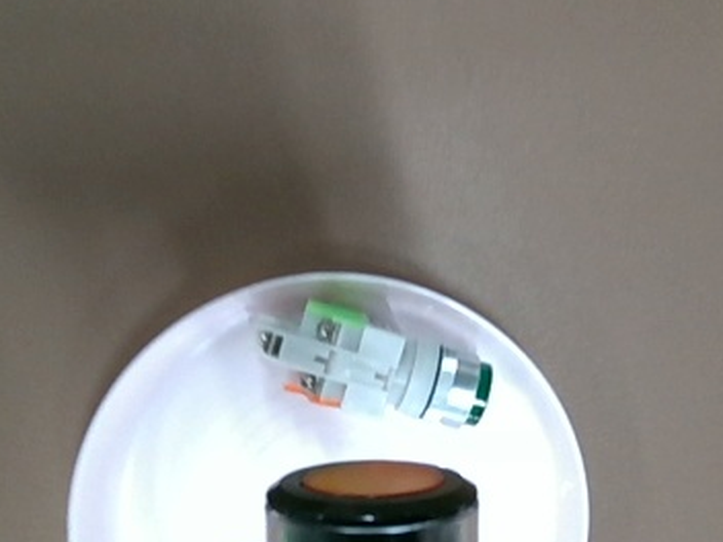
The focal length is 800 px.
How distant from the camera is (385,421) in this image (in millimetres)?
292

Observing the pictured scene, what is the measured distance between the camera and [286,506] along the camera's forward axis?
0.13 metres

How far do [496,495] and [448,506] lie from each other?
177mm

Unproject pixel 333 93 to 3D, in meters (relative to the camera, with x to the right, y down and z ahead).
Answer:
(-0.009, -0.063, 0.286)

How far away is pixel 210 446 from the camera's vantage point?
0.958 ft

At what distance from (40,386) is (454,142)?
0.17 metres

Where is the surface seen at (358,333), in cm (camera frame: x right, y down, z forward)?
(-0.1, 2.0, 25.7)

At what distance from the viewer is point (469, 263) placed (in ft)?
0.96

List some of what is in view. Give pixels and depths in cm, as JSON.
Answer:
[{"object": "pink plate", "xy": [146, 481], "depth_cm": 29.1}, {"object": "orange switch", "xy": [372, 522], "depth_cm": 12.0}]

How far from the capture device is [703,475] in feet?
0.99

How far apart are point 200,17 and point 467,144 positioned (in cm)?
10.3

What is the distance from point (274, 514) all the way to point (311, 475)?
0.01 meters

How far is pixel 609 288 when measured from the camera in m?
0.29

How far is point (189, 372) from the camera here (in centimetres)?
28.4

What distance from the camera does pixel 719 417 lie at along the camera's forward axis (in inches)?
11.80

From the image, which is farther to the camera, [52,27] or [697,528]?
[697,528]
